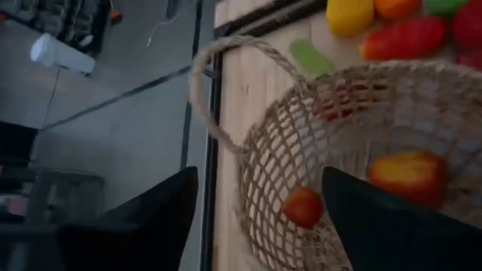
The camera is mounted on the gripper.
* **the apple near (302, 209) width:** 0.053 meters
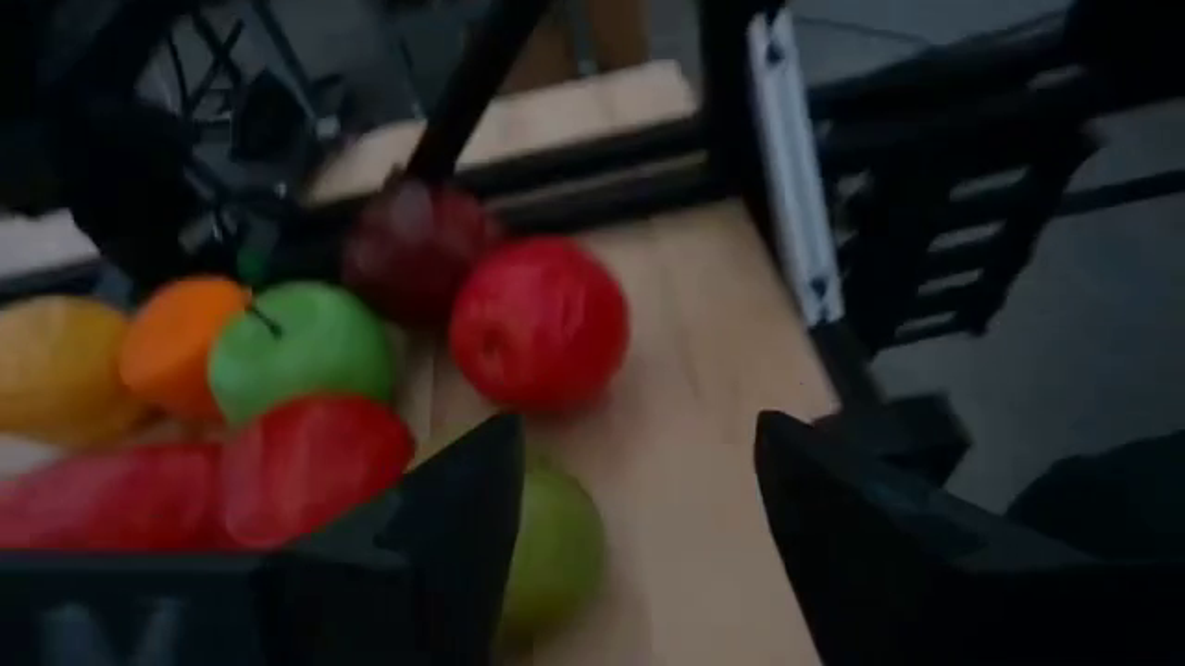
* **the round red fruit near (541, 313) width:** 0.077 meters
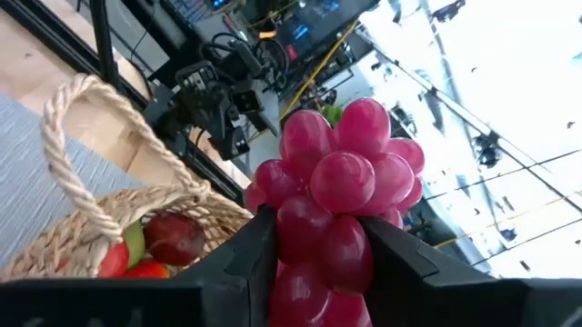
* **the glossy red fruit near (304, 219) width:** 0.015 meters
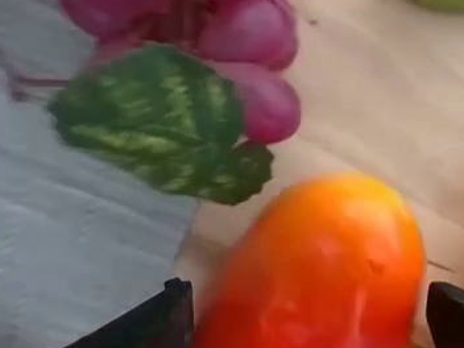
* **the green leaf width:** 0.032 meters
